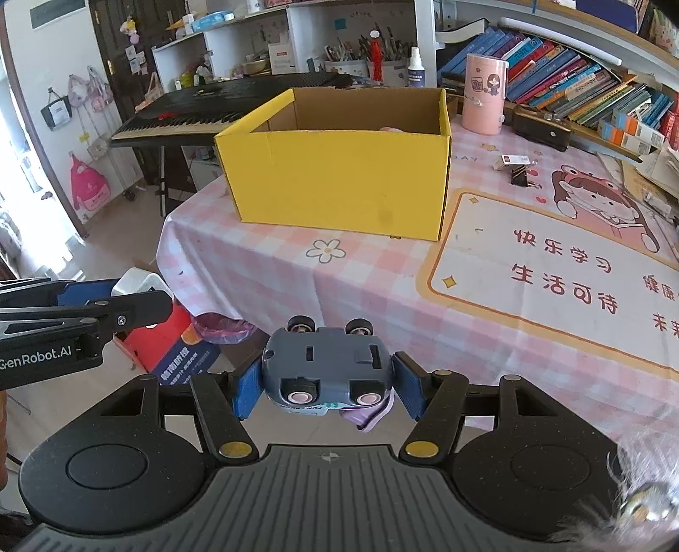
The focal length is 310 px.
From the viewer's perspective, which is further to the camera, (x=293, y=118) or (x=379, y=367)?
(x=293, y=118)

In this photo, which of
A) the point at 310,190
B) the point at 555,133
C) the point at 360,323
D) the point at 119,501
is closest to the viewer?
the point at 119,501

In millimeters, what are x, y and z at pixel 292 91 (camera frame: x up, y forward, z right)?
(298, 433, -55)

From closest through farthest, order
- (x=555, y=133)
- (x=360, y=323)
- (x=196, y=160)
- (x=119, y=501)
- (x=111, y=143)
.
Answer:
(x=119, y=501)
(x=360, y=323)
(x=555, y=133)
(x=111, y=143)
(x=196, y=160)

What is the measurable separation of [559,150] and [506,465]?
2.264 feet

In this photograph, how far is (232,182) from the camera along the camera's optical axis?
0.339 m

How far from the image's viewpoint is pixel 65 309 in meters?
0.102

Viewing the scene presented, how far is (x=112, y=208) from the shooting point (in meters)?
2.136

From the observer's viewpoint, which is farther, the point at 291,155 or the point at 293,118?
the point at 293,118

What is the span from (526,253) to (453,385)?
0.930 ft

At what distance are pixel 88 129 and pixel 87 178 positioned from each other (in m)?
0.381

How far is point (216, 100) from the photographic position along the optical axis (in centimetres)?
81.5

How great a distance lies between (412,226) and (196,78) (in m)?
1.270

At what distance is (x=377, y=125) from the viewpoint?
438 millimetres

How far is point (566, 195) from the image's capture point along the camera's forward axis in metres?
0.369

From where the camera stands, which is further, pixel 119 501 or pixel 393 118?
pixel 393 118

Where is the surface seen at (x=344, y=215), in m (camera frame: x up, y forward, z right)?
(0.070, 0.329, 0.018)

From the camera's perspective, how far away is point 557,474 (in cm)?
4.0

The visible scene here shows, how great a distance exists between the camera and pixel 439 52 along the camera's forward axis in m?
0.611

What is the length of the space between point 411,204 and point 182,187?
2.046 metres

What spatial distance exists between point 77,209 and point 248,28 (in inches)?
74.61

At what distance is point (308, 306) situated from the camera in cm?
35.4

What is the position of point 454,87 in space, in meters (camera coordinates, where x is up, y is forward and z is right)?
(0.467, 0.614, 0.305)
